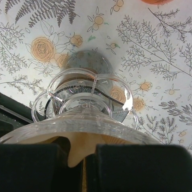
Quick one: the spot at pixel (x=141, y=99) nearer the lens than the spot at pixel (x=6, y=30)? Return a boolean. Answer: false
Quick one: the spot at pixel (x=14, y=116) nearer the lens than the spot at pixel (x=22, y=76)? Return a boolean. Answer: false
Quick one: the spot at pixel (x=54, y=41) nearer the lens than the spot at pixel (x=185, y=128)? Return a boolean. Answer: true
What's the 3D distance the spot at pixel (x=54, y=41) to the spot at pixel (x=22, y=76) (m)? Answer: 0.086 meters
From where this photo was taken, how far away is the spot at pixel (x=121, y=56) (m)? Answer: 0.255 meters
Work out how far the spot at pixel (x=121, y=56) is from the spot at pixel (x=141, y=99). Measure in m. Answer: 0.087 meters
